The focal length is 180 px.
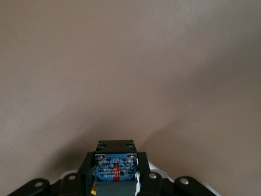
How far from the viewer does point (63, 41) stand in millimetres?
319

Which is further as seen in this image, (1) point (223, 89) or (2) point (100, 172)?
(1) point (223, 89)

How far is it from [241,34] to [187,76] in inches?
4.80

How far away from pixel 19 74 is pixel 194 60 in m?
0.33

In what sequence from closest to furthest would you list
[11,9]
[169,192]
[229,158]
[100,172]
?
[169,192], [100,172], [11,9], [229,158]

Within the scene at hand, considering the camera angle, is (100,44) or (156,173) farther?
(100,44)

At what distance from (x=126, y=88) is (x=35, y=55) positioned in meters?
0.18

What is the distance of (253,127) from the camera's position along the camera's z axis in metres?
0.35

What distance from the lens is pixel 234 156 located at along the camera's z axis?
359 mm

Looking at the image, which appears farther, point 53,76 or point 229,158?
point 229,158

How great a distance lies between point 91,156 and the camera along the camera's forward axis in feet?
0.48

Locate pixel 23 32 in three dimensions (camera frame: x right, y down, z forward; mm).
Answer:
(-193, -118, 316)

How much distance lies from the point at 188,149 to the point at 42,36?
0.35m

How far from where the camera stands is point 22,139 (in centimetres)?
34.8

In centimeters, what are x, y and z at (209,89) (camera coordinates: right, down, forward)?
(14.9, -1.6, 33.7)

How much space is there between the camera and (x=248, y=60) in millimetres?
329

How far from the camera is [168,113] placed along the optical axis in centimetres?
34.4

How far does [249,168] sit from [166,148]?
0.577 feet

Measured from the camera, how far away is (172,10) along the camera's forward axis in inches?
12.37

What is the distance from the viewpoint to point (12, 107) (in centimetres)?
33.8

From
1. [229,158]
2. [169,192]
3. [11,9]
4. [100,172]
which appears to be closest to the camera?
[169,192]

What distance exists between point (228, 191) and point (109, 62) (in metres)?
0.36

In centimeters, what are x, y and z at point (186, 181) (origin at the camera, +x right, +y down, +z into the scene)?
(3.3, 5.0, 10.7)
